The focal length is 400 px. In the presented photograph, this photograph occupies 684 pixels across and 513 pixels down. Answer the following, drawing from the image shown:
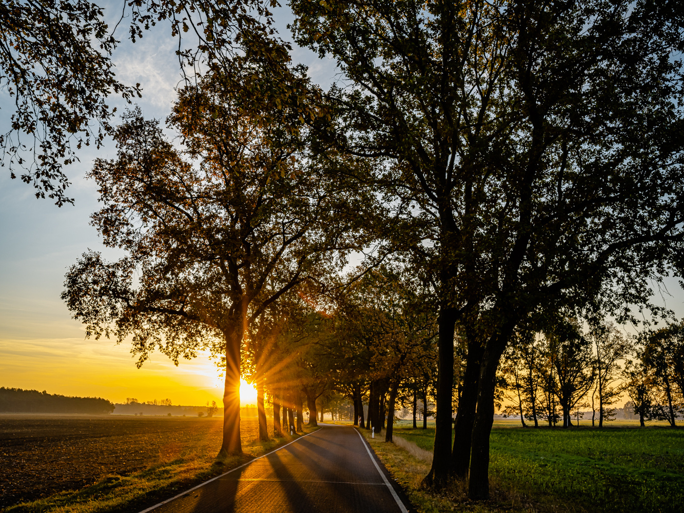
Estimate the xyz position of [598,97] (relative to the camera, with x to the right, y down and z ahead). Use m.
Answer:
(6.23, -3.87, 9.66)

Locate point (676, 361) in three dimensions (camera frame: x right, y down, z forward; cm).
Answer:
(4957, 1557, 5884)

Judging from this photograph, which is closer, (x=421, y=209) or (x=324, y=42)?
(x=324, y=42)

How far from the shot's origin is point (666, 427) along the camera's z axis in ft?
192

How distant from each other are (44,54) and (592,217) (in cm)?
1206

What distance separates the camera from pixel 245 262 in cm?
1808

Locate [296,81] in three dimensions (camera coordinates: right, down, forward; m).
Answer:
(-0.69, -2.67, 6.15)

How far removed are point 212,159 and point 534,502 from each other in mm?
14608

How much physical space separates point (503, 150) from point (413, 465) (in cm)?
1264

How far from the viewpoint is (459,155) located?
40.5 feet

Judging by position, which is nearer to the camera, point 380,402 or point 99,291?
point 99,291

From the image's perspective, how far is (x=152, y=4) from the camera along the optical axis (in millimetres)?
5423

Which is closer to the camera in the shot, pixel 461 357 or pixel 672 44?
pixel 672 44

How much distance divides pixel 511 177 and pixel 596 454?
77.3 ft

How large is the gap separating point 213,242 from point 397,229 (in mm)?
7403

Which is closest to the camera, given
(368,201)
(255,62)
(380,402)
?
(255,62)

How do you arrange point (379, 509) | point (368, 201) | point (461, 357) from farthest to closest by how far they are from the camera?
1. point (461, 357)
2. point (368, 201)
3. point (379, 509)

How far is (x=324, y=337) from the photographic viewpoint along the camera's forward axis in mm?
37816

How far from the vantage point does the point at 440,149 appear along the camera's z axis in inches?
500

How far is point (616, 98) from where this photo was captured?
9112 millimetres

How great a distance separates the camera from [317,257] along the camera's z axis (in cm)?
1431

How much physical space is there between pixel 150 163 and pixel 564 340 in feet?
55.0

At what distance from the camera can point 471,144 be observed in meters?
10.0
